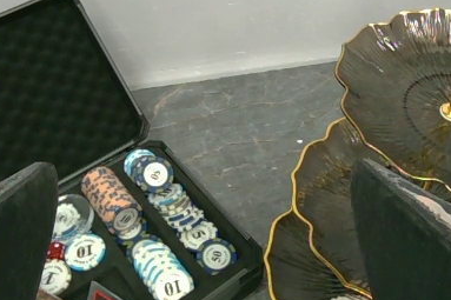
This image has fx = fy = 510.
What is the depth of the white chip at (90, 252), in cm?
49.7
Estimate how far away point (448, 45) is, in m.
0.359
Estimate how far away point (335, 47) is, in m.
0.779
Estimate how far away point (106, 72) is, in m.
0.616
